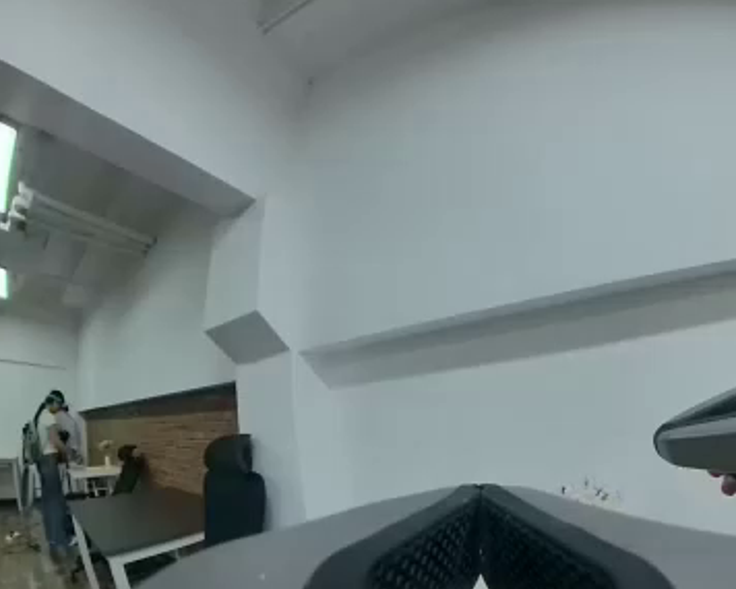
The camera depth at pixel (x=453, y=513) is 78 mm.
The Euclidean distance from pixel (x=522, y=290) to pixel (x=307, y=395) measures 895 mm.
The straight-line distance between pixel (x=615, y=342) and pixel (x=414, y=461) is 804 mm.
Between pixel (x=414, y=461) and pixel (x=522, y=290), the one lying at greater depth is pixel (x=414, y=461).
